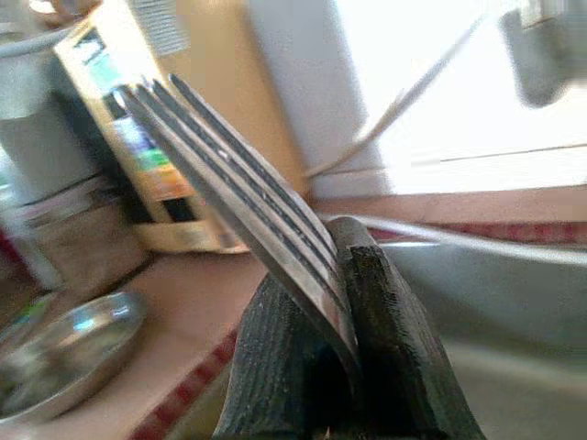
What distance separates pixel (338,152) from the camera? Use a full sentence.
Answer: From the viewpoint of this photo, pixel (338,152) is 18.2 inches away.
Let me know the depth of pixel (390,328). Use a full sentence.
Answer: Seen from the camera, pixel (390,328) lies at a depth of 2.3 inches.
Is it pixel (164,409) or pixel (144,210) that's closer to the camera? Use a full sentence.
Answer: Between pixel (164,409) and pixel (144,210), the one more in the foreground is pixel (164,409).
